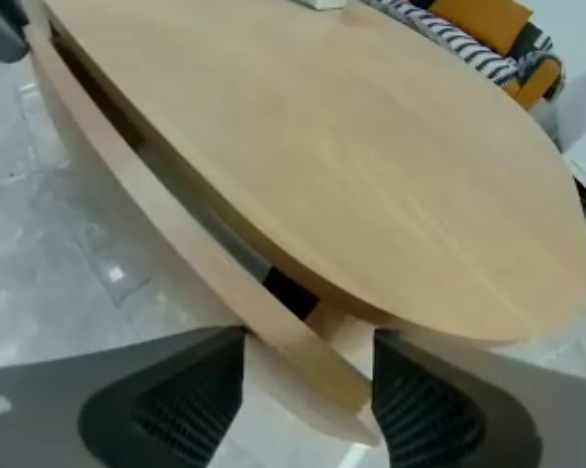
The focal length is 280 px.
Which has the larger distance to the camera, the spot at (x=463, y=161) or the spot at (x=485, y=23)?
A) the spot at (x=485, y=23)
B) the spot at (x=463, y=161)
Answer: A) the spot at (x=485, y=23)
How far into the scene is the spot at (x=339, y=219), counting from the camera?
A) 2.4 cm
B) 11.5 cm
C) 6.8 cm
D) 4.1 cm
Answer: B) 11.5 cm
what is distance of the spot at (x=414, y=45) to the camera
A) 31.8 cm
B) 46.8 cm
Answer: A) 31.8 cm
